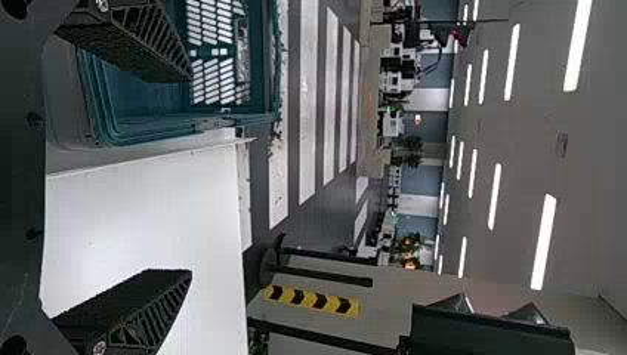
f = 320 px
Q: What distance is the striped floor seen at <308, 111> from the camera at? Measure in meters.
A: 3.48
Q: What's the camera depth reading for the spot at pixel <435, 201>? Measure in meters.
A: 13.60
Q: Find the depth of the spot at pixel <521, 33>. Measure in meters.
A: 5.21
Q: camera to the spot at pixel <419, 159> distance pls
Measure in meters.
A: 13.62
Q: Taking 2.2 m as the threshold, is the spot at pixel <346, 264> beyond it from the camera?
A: yes
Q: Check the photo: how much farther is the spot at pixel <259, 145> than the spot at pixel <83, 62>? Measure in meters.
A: 2.25
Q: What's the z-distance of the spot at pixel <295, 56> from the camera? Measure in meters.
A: 2.99
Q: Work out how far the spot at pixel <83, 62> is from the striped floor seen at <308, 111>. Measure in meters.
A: 3.35
